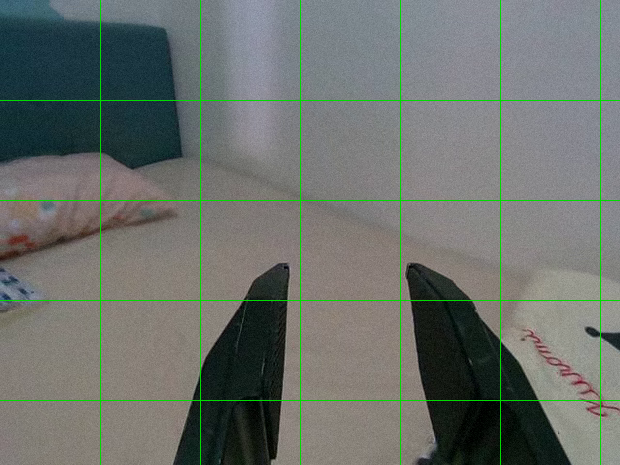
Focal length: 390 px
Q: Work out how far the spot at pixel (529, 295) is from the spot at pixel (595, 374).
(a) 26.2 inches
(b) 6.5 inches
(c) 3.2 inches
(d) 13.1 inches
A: b
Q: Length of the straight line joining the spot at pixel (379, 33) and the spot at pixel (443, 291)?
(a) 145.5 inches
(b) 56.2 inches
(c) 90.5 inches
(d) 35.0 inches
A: d
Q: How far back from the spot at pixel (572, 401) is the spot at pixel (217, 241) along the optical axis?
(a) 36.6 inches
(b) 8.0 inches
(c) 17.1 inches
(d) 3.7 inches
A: c
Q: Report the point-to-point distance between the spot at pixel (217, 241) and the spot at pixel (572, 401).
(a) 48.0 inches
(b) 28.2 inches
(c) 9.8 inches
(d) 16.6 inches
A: b
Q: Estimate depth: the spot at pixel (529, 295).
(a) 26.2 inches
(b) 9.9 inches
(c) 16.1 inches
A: a
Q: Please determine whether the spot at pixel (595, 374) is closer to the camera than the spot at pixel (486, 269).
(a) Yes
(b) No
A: a
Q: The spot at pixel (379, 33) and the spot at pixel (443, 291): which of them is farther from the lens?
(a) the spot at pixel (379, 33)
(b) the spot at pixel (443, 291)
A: a
